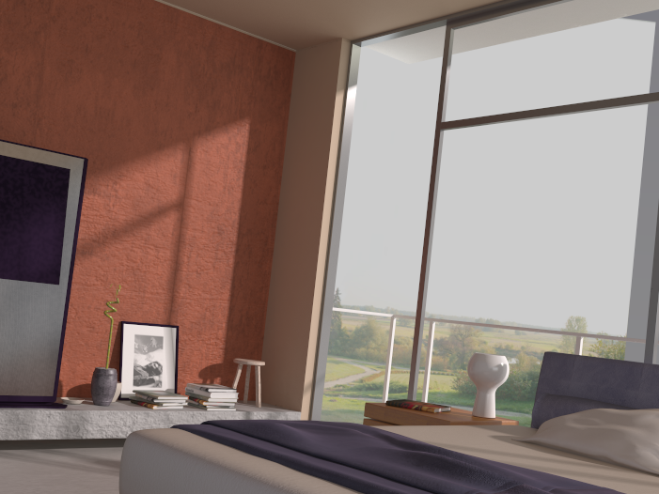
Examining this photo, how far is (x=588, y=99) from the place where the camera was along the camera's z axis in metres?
23.8

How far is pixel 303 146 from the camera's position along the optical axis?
6.68 meters

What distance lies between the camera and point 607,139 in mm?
23717

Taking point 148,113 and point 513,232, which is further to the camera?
point 513,232

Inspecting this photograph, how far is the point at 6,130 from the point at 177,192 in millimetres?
1290

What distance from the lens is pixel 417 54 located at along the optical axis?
670cm

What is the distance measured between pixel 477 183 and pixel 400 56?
17.1 meters

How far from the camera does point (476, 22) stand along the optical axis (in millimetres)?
5637

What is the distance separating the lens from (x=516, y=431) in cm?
392

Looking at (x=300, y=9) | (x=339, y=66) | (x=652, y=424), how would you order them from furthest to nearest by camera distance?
(x=339, y=66) > (x=300, y=9) > (x=652, y=424)

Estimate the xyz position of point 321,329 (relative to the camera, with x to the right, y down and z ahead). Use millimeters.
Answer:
(-64, 629, 6348)

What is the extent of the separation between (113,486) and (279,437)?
197 cm

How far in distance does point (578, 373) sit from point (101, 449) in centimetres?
307

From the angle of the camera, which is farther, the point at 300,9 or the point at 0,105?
the point at 300,9

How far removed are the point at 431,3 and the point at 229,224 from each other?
2.25 metres

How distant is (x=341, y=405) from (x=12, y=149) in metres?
18.8

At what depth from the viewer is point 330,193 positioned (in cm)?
643

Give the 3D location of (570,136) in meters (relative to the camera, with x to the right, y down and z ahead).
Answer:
(6.84, -3.13, 23.71)

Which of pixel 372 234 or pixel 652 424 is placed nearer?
pixel 652 424

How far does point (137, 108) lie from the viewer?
6.01 meters

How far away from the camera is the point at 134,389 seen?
5902 millimetres

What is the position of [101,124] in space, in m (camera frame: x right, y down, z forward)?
(-1.58, -0.85, 5.84)

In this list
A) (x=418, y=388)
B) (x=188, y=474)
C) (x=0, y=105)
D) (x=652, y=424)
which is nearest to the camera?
(x=188, y=474)
